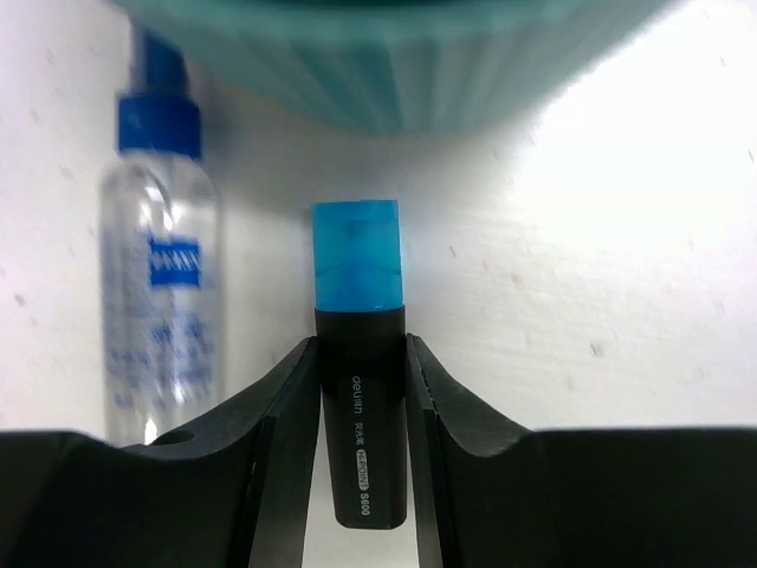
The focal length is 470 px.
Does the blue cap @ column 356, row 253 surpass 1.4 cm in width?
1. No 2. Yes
2.
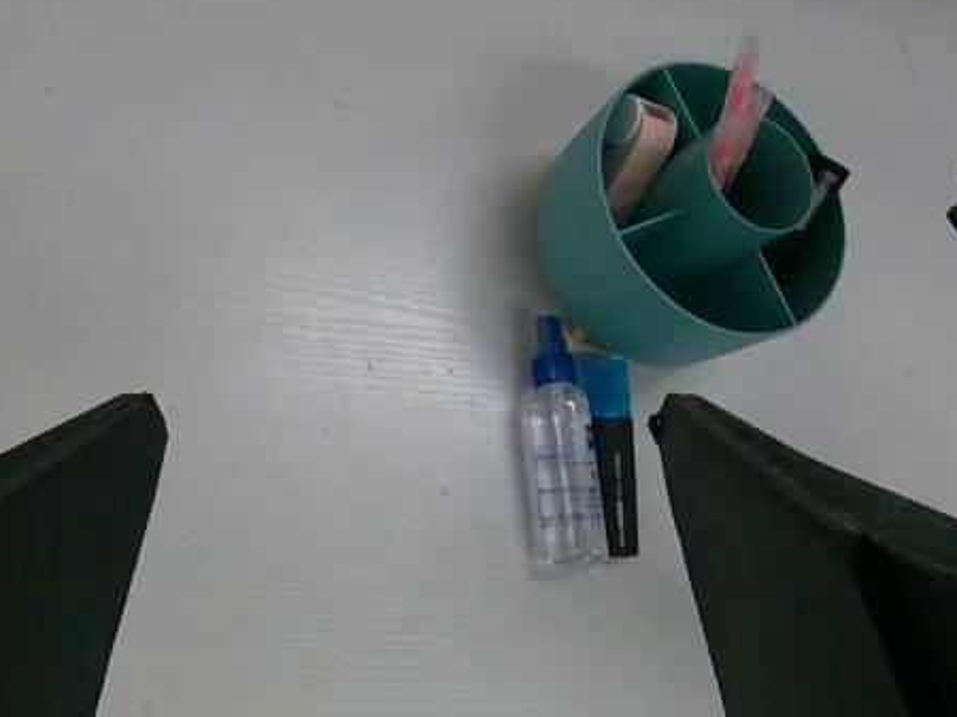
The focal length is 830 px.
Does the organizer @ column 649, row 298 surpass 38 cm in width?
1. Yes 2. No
2.
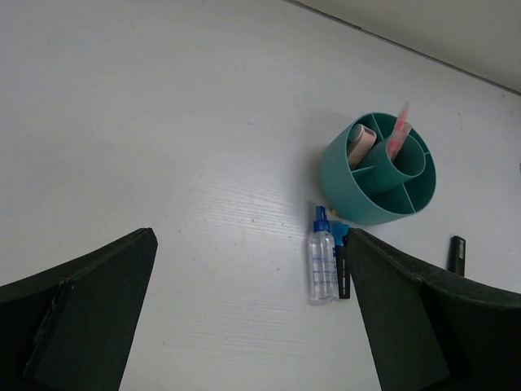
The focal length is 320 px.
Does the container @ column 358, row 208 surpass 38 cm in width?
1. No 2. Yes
1.
